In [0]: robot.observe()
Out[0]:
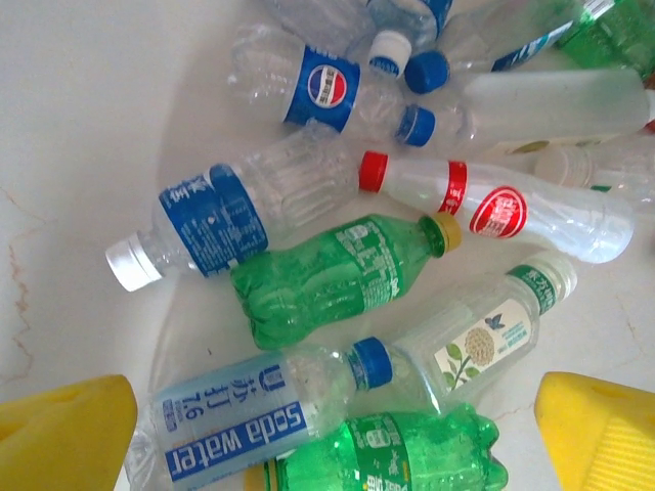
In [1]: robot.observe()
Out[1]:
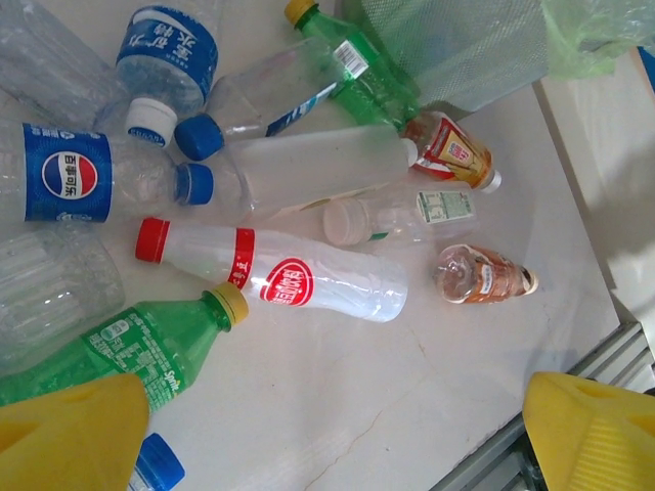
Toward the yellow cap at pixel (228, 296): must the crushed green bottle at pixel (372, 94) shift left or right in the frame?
left
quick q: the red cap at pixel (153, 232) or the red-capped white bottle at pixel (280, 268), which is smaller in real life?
red cap
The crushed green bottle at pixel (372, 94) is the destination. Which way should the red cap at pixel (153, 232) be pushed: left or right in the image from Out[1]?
right
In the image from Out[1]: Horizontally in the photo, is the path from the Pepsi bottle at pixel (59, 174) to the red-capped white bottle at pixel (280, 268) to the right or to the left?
right
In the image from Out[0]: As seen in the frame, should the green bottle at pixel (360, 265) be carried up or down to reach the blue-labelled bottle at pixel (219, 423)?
down
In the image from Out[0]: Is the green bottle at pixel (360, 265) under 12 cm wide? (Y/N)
Y.
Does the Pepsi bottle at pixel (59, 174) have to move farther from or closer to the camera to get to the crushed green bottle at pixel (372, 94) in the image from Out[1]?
farther
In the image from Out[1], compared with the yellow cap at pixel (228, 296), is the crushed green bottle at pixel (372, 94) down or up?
up
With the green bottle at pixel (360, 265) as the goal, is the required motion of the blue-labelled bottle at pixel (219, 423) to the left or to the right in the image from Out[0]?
right
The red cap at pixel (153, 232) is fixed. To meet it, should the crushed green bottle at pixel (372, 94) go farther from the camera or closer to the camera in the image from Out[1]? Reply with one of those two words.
closer
